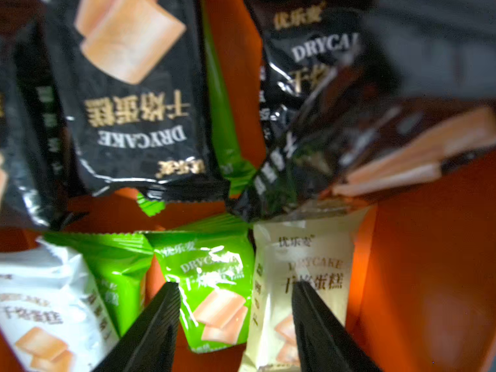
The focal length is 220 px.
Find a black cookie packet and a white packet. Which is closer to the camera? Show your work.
Black cookie packet: pixel (125, 34), depth ≈ 6.4 cm
White packet: pixel (36, 287), depth ≈ 8.7 cm
Compare the depths: 6.4 < 8.7
Answer: black cookie packet
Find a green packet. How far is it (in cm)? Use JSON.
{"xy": [207, 262], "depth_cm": 10.5}
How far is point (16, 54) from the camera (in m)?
0.066
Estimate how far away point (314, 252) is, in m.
0.094
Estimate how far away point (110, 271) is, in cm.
10.2
